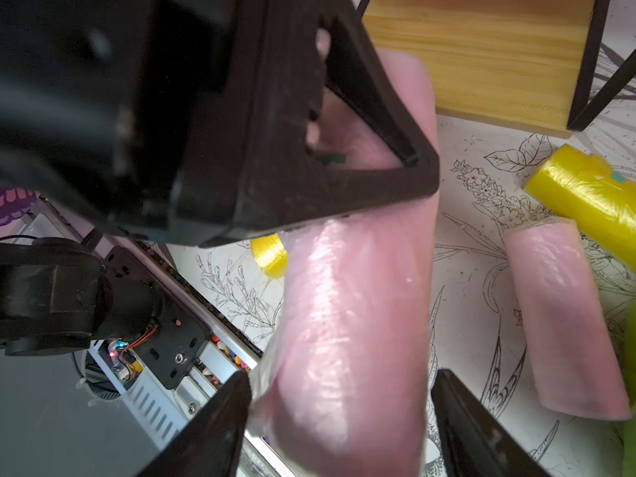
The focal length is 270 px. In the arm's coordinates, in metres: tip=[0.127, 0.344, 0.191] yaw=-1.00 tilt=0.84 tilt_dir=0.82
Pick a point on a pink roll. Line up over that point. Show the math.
Pink roll: at (576, 370)
Where the gripper would land: (342, 386)
Error right in the picture ≈ 0.136 m
Error up in the picture ≈ -0.004 m
Picture right, in the arm's axes = (cos(yaw), sin(yaw)) = (cos(-1.00), sin(-1.00)) = (0.540, -0.841)
Picture up, in the arm's axes = (-sin(yaw), cos(yaw)) = (0.841, 0.540)
Move = error right × picture right + error up × picture up = 0.136 × (0.540, -0.841) + (-0.004) × (0.841, 0.540) = (0.070, -0.117) m
Goal = tip + move = (0.127, 0.344) + (0.070, -0.117) = (0.197, 0.227) m
Distance to move = √(0.070² + (-0.117)²) = 0.136 m
Lined up before the move (within 0.02 m)? 0.136 ≥ 0.02, so no
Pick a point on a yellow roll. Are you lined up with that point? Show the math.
Yellow roll: at (616, 219)
Where the gripper would land: (342, 386)
Error right in the picture ≈ 0.188 m
Error up in the picture ≈ 0.100 m
Picture right, in the arm's axes = (cos(yaw), sin(yaw)) = (cos(-1.00), sin(-1.00)) = (0.540, -0.841)
Picture up, in the arm's axes = (-sin(yaw), cos(yaw)) = (0.841, 0.540)
Move = error right × picture right + error up × picture up = 0.188 × (0.540, -0.841) + 0.100 × (0.841, 0.540) = (0.186, -0.104) m
Goal = tip + move = (0.127, 0.344) + (0.186, -0.104) = (0.313, 0.240) m
Distance to move = √(0.186² + (-0.104)²) = 0.213 m
Lined up (within 0.02 m)? 0.213 ≥ 0.02, so no
